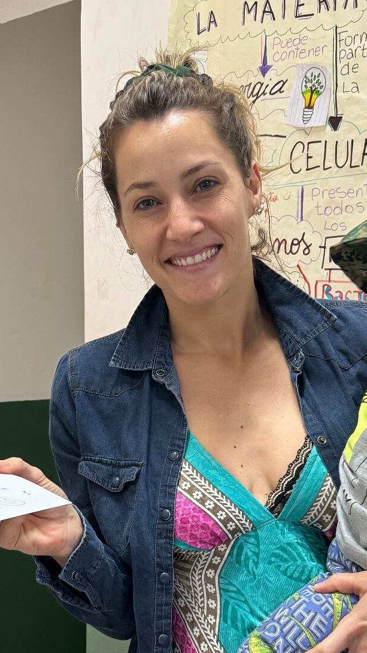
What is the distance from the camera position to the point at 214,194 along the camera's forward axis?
3.91 feet

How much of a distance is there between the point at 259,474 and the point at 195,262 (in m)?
0.30

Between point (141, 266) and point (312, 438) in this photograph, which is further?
point (141, 266)

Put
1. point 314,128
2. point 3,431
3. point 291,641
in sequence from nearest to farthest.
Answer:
point 291,641 → point 314,128 → point 3,431

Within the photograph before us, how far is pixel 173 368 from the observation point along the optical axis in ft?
4.22

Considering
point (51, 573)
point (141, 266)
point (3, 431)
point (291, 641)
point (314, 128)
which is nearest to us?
point (291, 641)

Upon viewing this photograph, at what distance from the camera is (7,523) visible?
1.07 metres

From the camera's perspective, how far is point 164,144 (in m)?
1.17

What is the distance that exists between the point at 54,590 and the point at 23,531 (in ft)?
0.52

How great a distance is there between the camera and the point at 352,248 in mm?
1127

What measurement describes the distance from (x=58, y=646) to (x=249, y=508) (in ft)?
9.29

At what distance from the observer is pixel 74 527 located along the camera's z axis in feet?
3.83

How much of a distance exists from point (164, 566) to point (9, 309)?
255 cm

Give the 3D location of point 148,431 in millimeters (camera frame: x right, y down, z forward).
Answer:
(-51, 151, 1242)

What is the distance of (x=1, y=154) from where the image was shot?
3574 millimetres

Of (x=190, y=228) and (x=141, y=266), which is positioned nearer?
(x=190, y=228)

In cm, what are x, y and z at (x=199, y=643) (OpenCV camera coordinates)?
(2, 44, 116)

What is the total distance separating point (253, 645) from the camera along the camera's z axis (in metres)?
1.06

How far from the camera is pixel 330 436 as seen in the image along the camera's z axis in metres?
1.20

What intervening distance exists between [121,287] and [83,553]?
3.49ft

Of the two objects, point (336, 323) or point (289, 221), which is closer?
point (336, 323)

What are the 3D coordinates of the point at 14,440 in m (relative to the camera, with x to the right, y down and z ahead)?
(-0.70, 0.46, 3.53)

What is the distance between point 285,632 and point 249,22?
4.15ft
